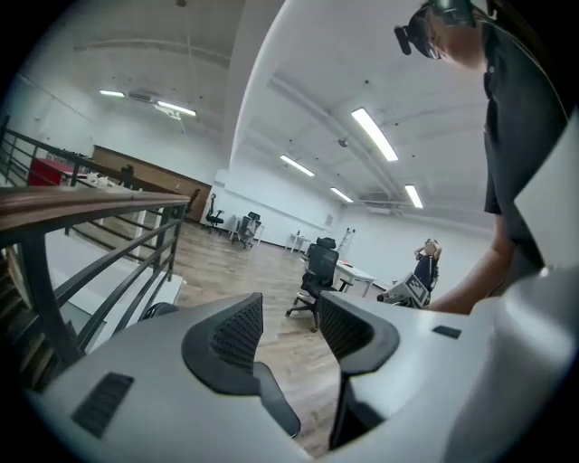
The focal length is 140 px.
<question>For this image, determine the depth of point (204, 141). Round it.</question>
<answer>3.79 meters or so.</answer>
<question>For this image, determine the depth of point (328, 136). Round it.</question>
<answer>3.00 meters or so.</answer>
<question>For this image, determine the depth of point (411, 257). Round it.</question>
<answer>3.79 meters or so.</answer>
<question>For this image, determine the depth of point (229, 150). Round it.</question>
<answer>2.59 meters or so.</answer>
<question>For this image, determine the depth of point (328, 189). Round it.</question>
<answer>6.09 meters or so.</answer>
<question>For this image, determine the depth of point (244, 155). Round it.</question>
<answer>4.50 meters or so.</answer>
